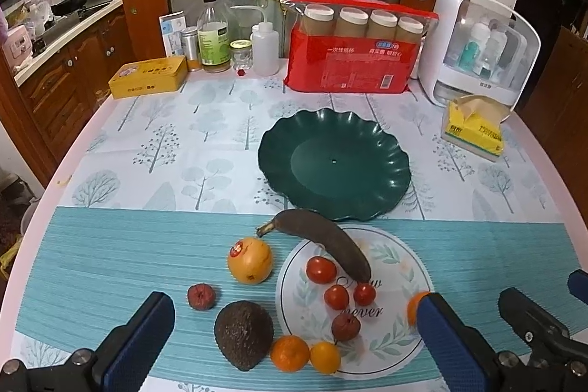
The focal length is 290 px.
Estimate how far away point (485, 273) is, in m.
0.362
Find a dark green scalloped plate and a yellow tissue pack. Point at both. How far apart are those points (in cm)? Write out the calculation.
Dark green scalloped plate: pixel (334, 164), depth ≈ 46.2 cm
Yellow tissue pack: pixel (472, 121), depth ≈ 48.9 cm
Offset across the image ≈ 31.4 cm
Depth offset = 48.9 − 46.2 = 2.7 cm
Total distance = √(offset across the image² + depth offset²) = √(31.4² + 2.7²) = 31.5 cm
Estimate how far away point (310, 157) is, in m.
0.468
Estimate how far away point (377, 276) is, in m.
0.358
